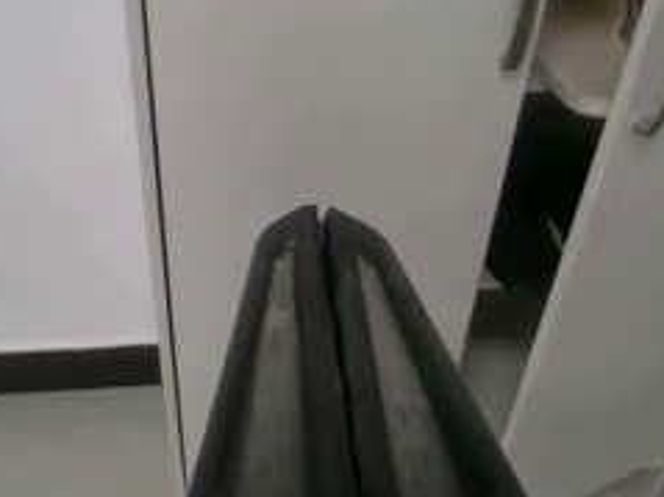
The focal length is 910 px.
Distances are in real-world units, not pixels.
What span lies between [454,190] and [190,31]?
22.1cm

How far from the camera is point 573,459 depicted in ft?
2.760

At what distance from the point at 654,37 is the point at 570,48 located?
160 millimetres

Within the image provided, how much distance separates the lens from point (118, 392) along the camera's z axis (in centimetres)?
108.1

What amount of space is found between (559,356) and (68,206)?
503 mm

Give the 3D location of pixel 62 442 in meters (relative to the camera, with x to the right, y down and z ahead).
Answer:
(-0.315, 0.225, 1.030)

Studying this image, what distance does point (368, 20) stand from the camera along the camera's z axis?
537 millimetres

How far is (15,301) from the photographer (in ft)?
3.241

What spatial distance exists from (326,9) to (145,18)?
0.102 m

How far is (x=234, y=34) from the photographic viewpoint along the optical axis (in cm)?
52.2

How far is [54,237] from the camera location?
940 millimetres

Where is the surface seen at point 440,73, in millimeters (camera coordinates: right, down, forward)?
(64, -107, 572)

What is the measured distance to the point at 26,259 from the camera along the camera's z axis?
3.121 ft

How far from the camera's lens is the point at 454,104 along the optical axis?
589mm

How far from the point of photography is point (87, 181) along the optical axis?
899mm

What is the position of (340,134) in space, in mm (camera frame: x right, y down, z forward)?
(3, -73, 586)
